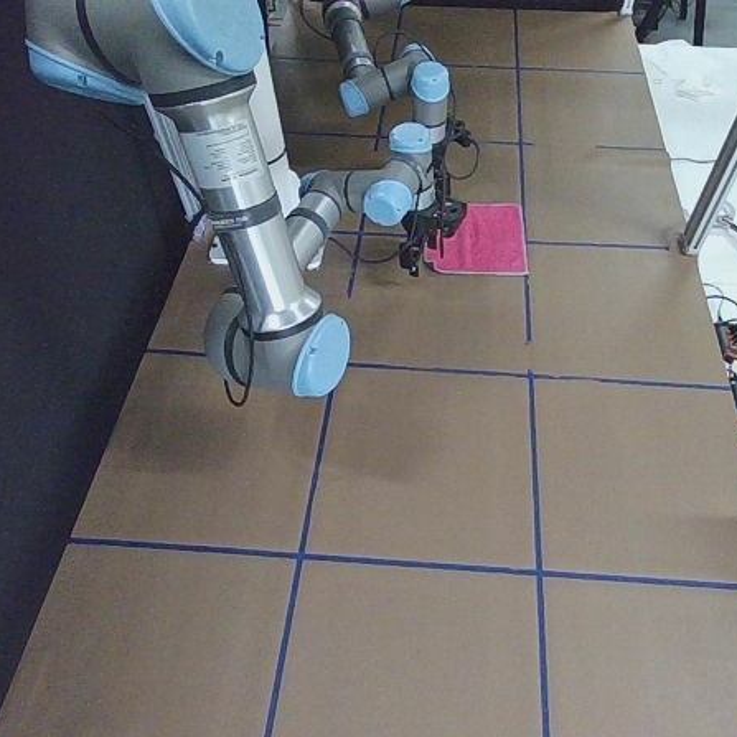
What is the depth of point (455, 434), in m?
1.157
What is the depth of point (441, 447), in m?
1.137
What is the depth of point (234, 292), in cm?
92.9
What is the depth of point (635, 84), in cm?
186.8
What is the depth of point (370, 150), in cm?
165.9
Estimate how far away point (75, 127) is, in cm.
109.2
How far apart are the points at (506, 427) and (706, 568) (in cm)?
41.0
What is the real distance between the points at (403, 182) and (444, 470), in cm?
51.8
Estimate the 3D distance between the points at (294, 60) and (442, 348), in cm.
126.0
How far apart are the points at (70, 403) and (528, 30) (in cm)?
185.2
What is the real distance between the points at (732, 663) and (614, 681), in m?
0.186
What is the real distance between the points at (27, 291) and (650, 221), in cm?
134.1
